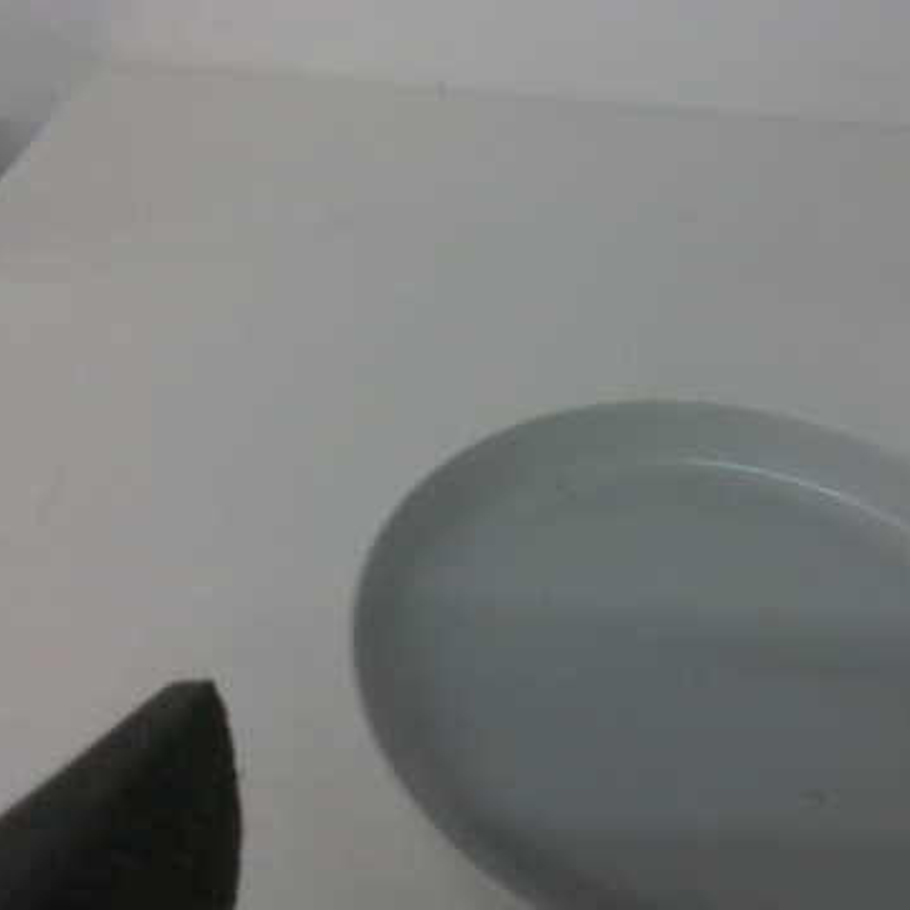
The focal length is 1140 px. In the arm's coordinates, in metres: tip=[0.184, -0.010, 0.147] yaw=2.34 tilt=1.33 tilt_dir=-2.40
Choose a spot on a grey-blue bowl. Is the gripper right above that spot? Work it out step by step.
Grey-blue bowl: pixel (721, 671)
Spot straight below the gripper: below the picture
Offset right in the picture: about 0.049 m
Offset up in the picture: about 0.124 m
Picture right, in the arm's axes = (cos(yaw), sin(yaw)) = (cos(2.34), sin(2.34)) = (-0.696, 0.718)
Picture up, in the arm's axes = (-sin(yaw), cos(yaw)) = (-0.718, -0.696)
Move = offset right * picture right + offset up * picture up = 0.049 * (-0.696, 0.718) + 0.124 * (-0.718, -0.696) = (-0.123, -0.051) m
New position = tip + move = (0.184, -0.010) + (-0.123, -0.051) = (0.061, -0.061) m
Length of the move = sqrt((-0.123)^2 + (-0.051)^2) = 0.133 m
Lined up (within 0.02 m)? 0.133 >= 0.02, so no
